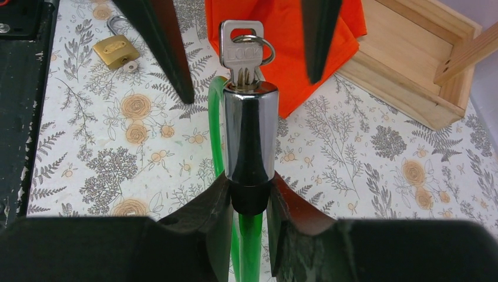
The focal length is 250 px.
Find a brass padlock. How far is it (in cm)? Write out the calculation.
Location: (114, 49)
Opposite edges: (95, 52), (125, 37)
Span in pixels = √((125 - 95)² + (52 - 37)²) = 34 px
Real span ≈ 4.7 cm
Depth = focal length × real span / span in pixels = 250 × 4.7 / 34 = 34.6 cm
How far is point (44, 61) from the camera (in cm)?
35.0
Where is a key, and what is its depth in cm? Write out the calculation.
Location: (241, 55)
Opposite edges: (220, 53), (262, 53)
Span in pixels = 262 - 220 = 42 px
Real span ≈ 1.6 cm
Depth = focal length × real span / span in pixels = 250 × 1.6 / 42 = 9.5 cm
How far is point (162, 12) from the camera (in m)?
0.10
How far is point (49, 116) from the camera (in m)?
0.32
